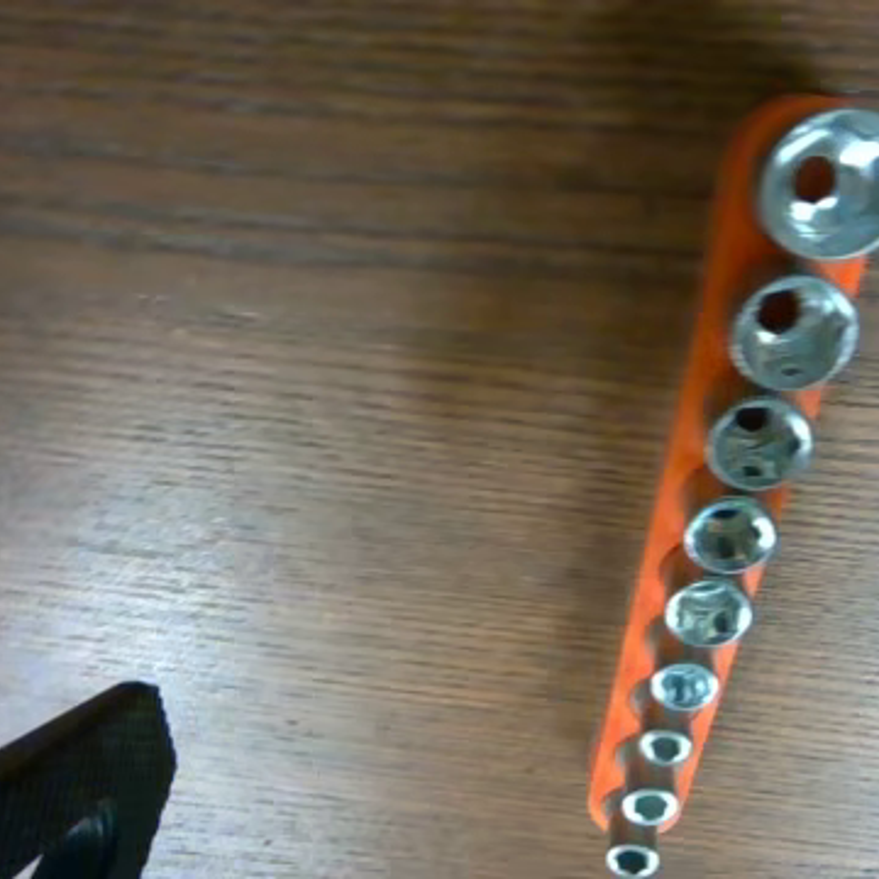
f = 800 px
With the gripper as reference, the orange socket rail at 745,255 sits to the right.
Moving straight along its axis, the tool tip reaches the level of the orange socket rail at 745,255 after 0.020 meters.
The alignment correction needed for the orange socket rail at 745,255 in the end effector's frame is 0.023 meters right and 0.051 meters up.
